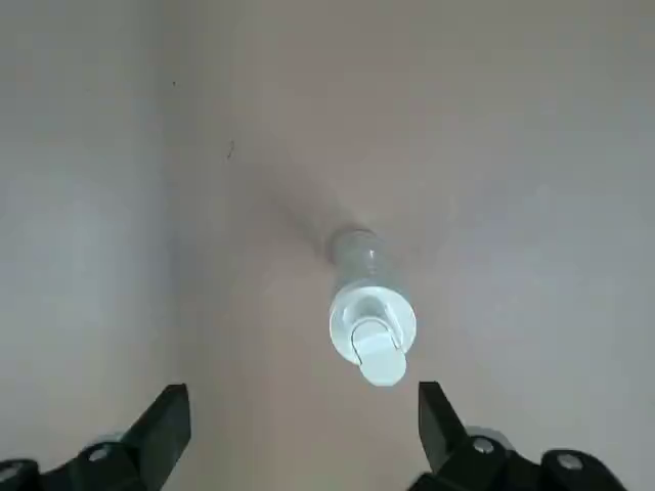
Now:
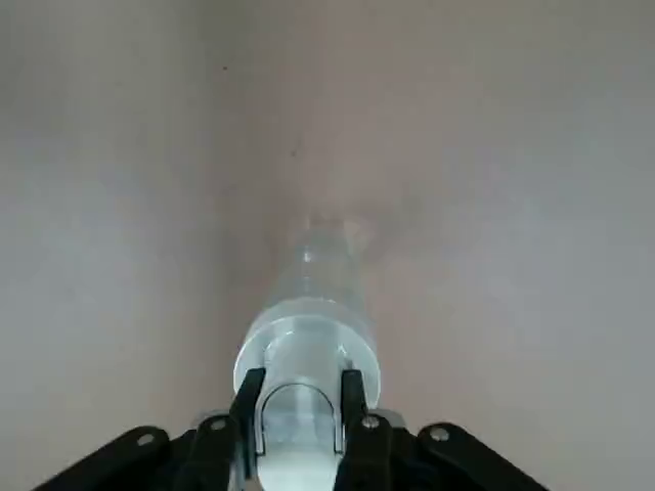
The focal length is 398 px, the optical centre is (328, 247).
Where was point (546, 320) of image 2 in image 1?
[441, 312]
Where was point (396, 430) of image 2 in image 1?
on the gripper
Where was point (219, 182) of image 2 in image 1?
[165, 175]
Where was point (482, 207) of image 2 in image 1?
[386, 209]
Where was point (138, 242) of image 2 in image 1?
[97, 222]
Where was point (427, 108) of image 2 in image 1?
[339, 124]
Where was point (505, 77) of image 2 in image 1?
[405, 101]
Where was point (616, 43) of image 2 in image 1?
[497, 79]
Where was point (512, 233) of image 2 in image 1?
[411, 234]
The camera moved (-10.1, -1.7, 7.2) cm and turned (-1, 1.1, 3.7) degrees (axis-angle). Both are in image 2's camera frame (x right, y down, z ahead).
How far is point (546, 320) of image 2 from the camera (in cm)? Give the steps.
In image 1: (441, 312)
Lens distortion: small
With the camera's turn undone = (441, 312) rotated by (1, -1.1, -3.7) degrees = (436, 297)
Disparity in x = 436 - 546 = -110 px
Pixels from centre = 436 - 328 = 108 px
Depth = (focal length * move right - pixels from centre * move ahead) / disparity = (398 * (-10.1) - 108 * 7.2) / (-110) = (-4019.8 - 777.6) / (-110) = -4797.4 / (-110) = 43.6 cm
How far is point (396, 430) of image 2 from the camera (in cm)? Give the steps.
In image 1: it moves with the camera, so can't triangulate
Depth: about 11.2 cm
